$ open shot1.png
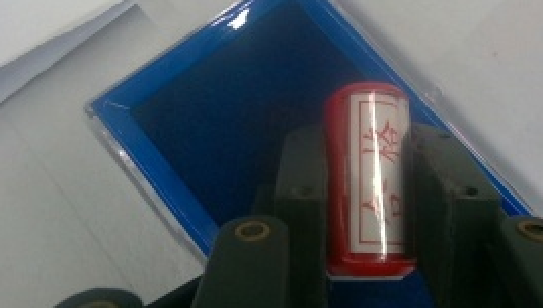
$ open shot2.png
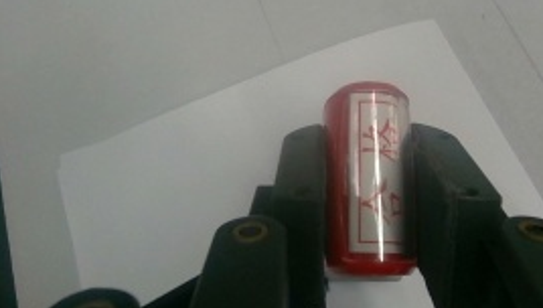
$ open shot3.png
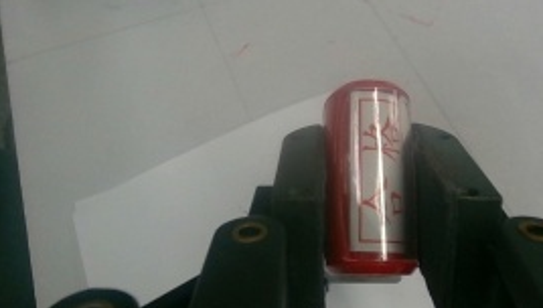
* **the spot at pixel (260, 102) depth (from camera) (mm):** 225
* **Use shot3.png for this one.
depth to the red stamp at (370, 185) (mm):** 88
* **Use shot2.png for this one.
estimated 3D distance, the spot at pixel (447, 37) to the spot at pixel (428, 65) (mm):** 16
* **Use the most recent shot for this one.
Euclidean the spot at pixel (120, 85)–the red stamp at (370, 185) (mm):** 180
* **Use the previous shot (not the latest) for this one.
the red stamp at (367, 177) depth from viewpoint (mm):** 89
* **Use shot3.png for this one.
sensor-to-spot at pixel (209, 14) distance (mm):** 254
